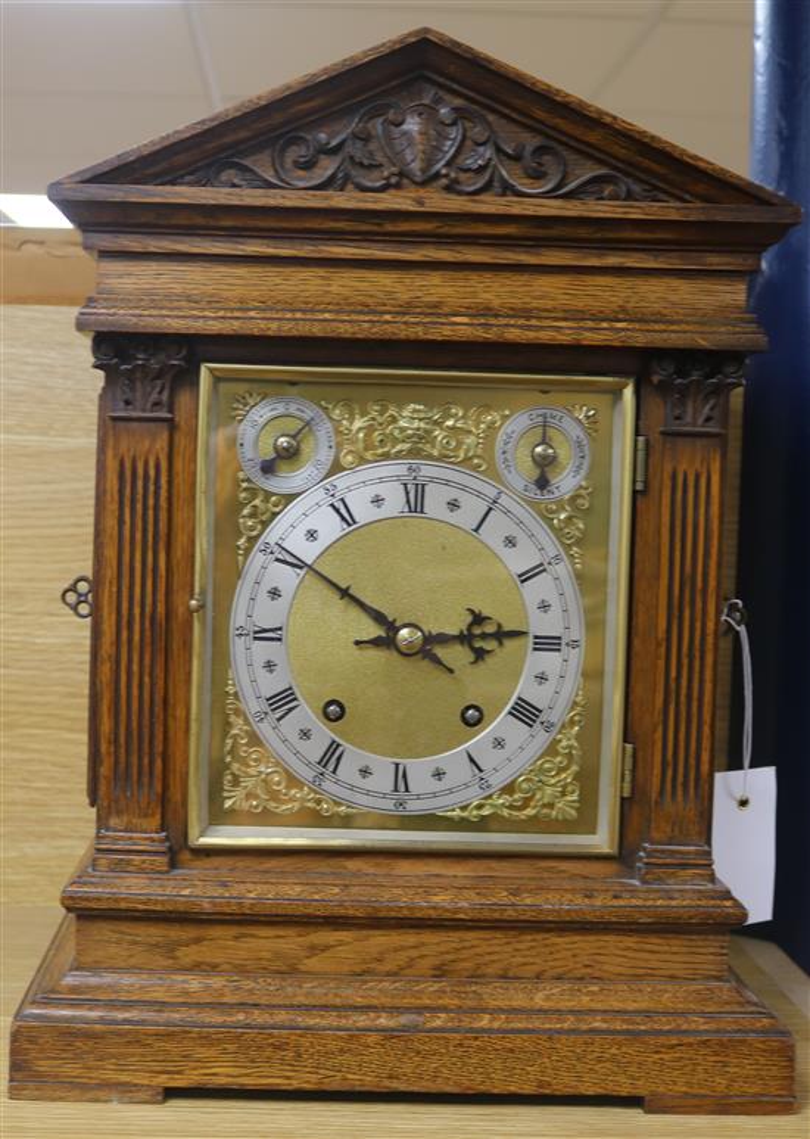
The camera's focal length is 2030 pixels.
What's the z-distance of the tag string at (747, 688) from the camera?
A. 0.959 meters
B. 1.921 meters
A
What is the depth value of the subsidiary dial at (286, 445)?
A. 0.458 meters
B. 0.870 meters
B
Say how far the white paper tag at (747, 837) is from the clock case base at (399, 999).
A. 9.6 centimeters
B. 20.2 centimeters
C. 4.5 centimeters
B
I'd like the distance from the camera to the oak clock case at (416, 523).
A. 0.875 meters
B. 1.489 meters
A
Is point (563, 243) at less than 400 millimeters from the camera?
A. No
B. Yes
A
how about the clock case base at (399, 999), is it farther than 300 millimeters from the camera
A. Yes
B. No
A
